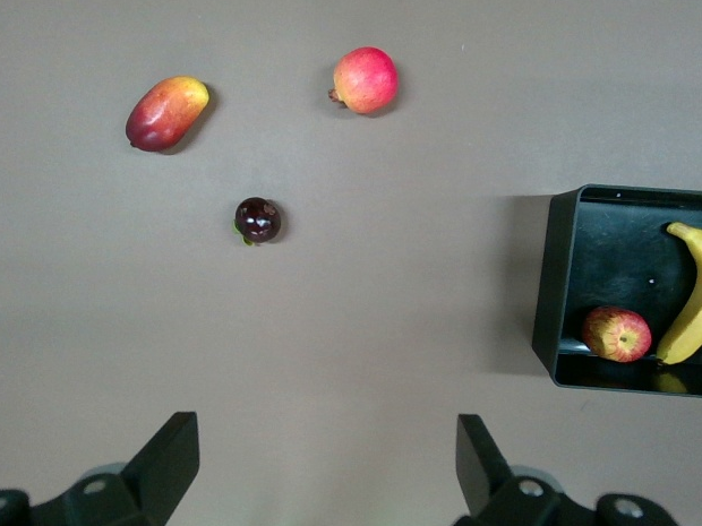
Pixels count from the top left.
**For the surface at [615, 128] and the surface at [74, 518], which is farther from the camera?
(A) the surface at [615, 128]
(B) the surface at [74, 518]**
(A) the surface at [615, 128]

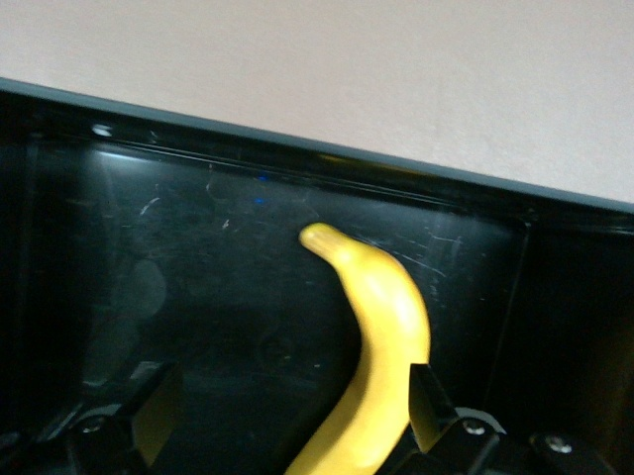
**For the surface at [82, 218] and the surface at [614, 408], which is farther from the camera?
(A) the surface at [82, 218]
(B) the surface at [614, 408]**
(A) the surface at [82, 218]

